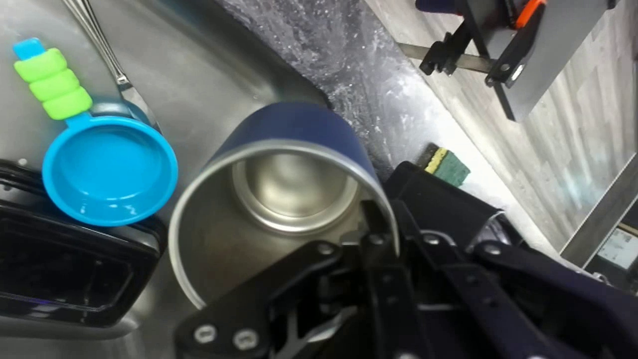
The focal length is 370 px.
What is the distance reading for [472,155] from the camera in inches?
21.22

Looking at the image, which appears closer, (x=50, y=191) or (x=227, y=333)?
(x=227, y=333)

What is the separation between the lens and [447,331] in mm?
88

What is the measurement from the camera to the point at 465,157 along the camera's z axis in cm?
53.2

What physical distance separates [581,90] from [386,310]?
3.241 meters

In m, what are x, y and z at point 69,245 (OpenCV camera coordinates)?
(-0.245, 0.063, 0.361)

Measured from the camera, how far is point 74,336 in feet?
1.413

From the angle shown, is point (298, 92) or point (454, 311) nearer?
point (454, 311)

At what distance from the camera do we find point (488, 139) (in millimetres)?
2250

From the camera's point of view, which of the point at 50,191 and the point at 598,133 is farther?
the point at 598,133

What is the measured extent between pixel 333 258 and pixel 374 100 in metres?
0.288

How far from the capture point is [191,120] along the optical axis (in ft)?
1.378

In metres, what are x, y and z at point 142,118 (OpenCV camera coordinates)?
(-0.186, -0.066, 0.385)

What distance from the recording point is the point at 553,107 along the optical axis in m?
2.515

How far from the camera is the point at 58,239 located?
1.160 feet

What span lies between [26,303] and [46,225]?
0.287 feet

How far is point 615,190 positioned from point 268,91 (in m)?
5.075
